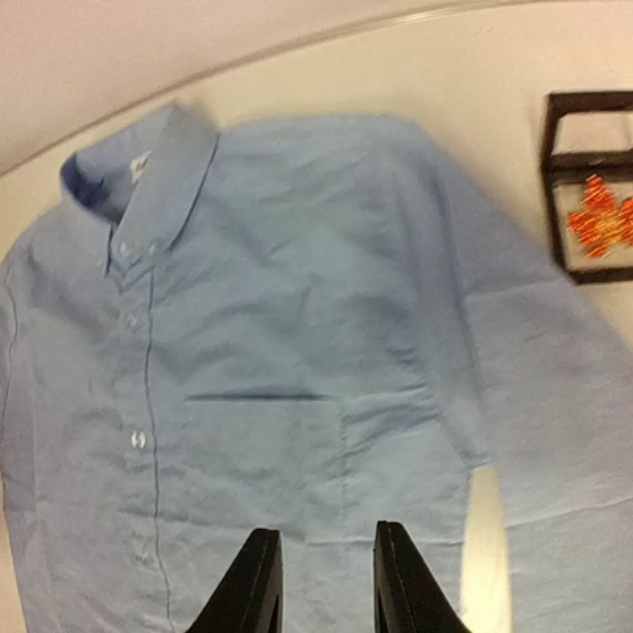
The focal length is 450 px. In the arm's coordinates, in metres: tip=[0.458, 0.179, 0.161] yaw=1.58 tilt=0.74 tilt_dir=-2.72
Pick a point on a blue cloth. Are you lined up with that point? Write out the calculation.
Blue cloth: at (281, 329)
Going straight down, the gripper lands at: (422, 464)
Offset right in the picture ~ -0.085 m
Offset up in the picture ~ 0.084 m
Picture right, in the arm's axes = (cos(yaw), sin(yaw)) = (cos(1.58), sin(1.58)) = (-0.009, 1.000)
Picture up, in the arm's axes = (-sin(yaw), cos(yaw)) = (-1.000, -0.009)
Move = offset right * picture right + offset up * picture up = -0.085 * (-0.009, 1.000) + 0.084 * (-1.000, -0.009) = (-0.083, -0.086) m
Goal = tip + move = (0.458, 0.179) + (-0.083, -0.086) = (0.375, 0.093) m
Distance to move = sqrt((-0.083)**2 + (-0.086)**2) = 0.120 m
Lined up (within 0.02 m)? 0.120 >= 0.02, so no
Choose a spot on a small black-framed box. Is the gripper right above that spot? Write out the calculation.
Small black-framed box: at (602, 135)
Going straight down, the gripper lands at: (422, 464)
Offset right in the picture ~ 0.132 m
Offset up in the picture ~ 0.191 m
Picture right, in the arm's axes = (cos(yaw), sin(yaw)) = (cos(1.58), sin(1.58)) = (-0.009, 1.000)
Picture up, in the arm's axes = (-sin(yaw), cos(yaw)) = (-1.000, -0.009)
Move = offset right * picture right + offset up * picture up = 0.132 * (-0.009, 1.000) + 0.191 * (-1.000, -0.009) = (-0.192, 0.130) m
Goal = tip + move = (0.458, 0.179) + (-0.192, 0.130) = (0.266, 0.309) m
Distance to move = sqrt((-0.192)**2 + 0.130**2) = 0.232 m
Lined up (within 0.02 m)? 0.232 >= 0.02, so no
